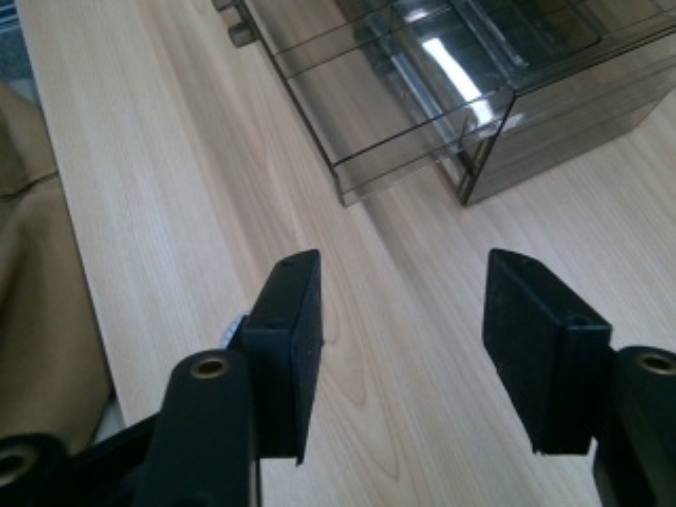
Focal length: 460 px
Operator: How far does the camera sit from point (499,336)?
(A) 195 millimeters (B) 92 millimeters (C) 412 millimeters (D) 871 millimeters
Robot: (B) 92 millimeters
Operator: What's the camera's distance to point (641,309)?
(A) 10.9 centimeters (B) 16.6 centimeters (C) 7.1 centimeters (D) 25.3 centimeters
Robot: (D) 25.3 centimeters
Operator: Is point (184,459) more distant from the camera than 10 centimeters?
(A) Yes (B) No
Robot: (B) No
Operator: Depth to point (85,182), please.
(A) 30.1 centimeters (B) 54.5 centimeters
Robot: (A) 30.1 centimeters
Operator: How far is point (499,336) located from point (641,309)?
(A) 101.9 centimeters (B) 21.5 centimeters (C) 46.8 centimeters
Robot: (B) 21.5 centimeters
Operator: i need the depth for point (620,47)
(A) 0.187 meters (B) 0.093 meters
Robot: (A) 0.187 meters
